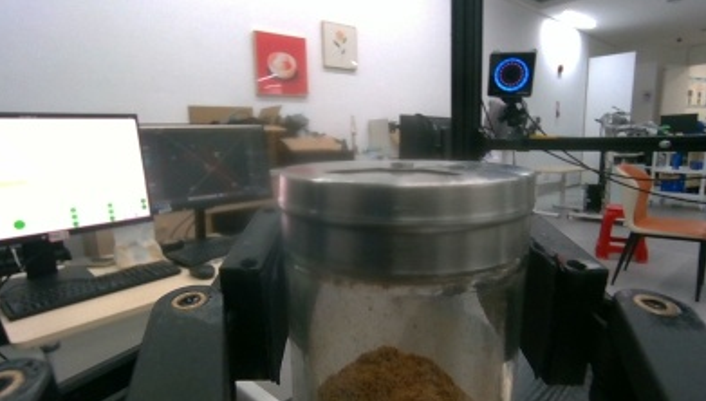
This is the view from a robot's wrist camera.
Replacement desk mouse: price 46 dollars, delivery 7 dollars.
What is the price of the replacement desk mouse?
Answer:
46 dollars.
Does the jar located at column 403, row 284 or the surface at column 20, row 233 sit farther from the camera?
Answer:
The surface at column 20, row 233.
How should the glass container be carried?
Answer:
Upright, with a gentle but firm grip.
Give an estimate of the distance between the jar located at column 403, row 284 and the surface at column 152, row 302. Use centimeters.
Answer:
113.2 cm.
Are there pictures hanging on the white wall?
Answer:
Yes, there are two.
Looking at this photo, what's the depth of the keyboard located at column 87, row 284? Use centimeters.
Answer:
111.2 cm.
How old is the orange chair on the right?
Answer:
The photo can't show how old the chair is.
